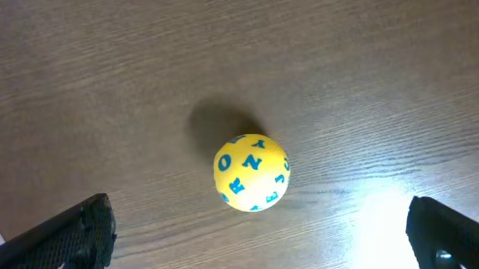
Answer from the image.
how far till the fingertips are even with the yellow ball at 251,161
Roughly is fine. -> 5 in
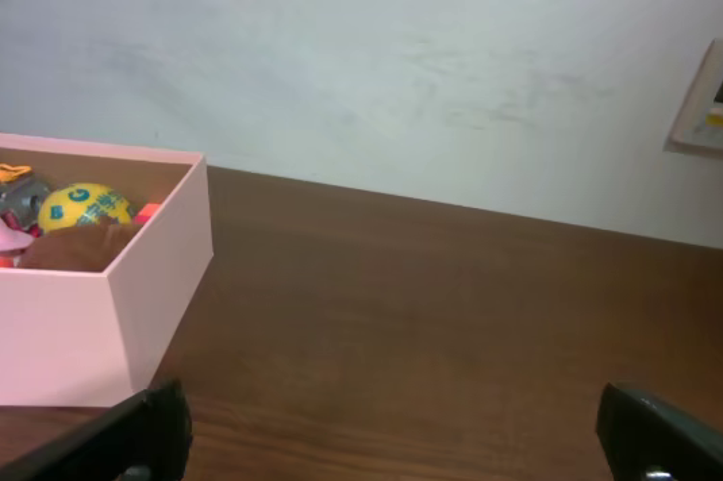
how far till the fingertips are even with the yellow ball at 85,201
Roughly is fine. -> 10 in
